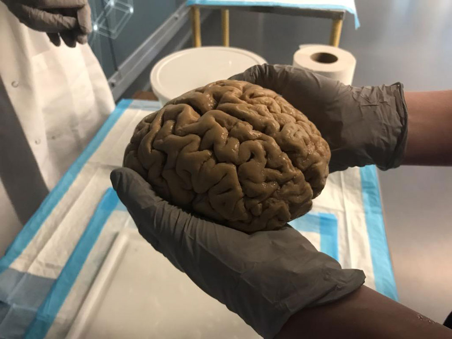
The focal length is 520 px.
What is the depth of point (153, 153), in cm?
60.6
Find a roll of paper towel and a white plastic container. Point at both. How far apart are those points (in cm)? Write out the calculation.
Roll of paper towel: pixel (326, 61), depth ≈ 105.2 cm
White plastic container: pixel (198, 68), depth ≈ 100.1 cm
Offset across the image ≈ 25.7 cm
Depth offset = 105.2 − 100.1 = 5.1 cm
Distance = √(offset across the image² + depth offset²) = √(25.7² + 5.1²) = 26.2 cm
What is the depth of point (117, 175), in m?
0.625
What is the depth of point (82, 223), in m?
0.851
